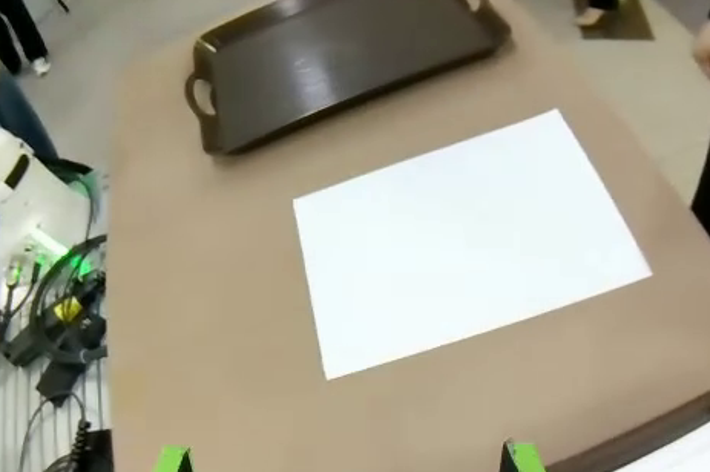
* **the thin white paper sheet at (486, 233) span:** 297 mm
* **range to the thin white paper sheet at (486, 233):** 495 mm
